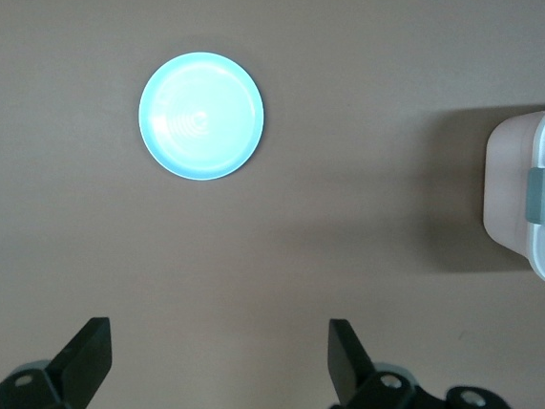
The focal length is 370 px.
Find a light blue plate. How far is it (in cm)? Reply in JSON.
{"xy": [199, 115], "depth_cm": 55.7}
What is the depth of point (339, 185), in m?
0.574
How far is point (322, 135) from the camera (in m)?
0.563
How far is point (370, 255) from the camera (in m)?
0.589
